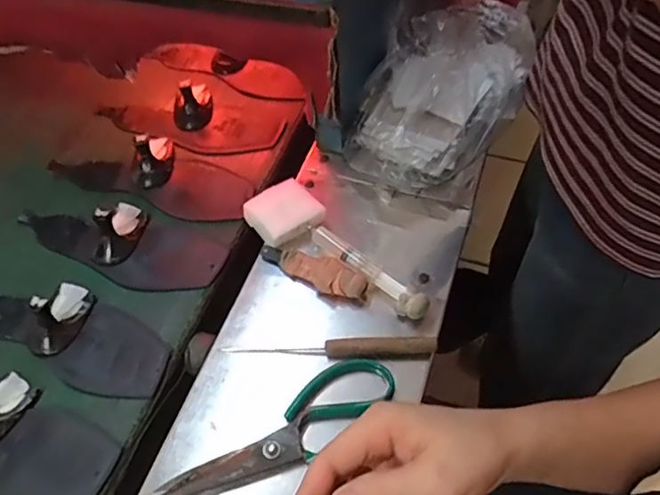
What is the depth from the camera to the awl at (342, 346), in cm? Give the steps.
Edge pixels: (220, 351), (437, 345)
True size across the view ≈ 19.7 cm
Apparent size = √((437 − 220)² + (351 − 345)²) = 217 px
Focal length ≈ 570 px
Depth = focal length × true size ÷ apparent size = 570 × 19.7 ÷ 217 = 51.7 cm
